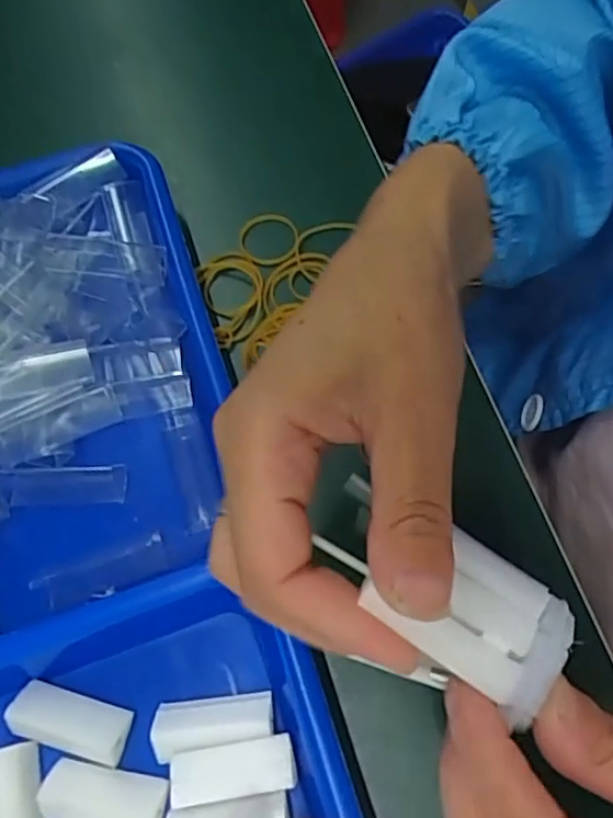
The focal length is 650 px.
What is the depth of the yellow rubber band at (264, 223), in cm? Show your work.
Edges: (238, 239), (299, 239)
True size: about 3.3 cm
Size in pixels = 299 - 238 = 61 px
Depth = focal length * true size / size in pixels = 650 * 3.3 / 61 = 35.2 cm
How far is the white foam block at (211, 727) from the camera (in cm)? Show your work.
Edges: (149, 735), (273, 721)
True size: about 4.9 cm
Size in pixels = sqrt((273 - 149)^2 + (735 - 721)^2) = 125 px
Depth = focal length * true size / size in pixels = 650 * 4.9 / 125 = 25.5 cm
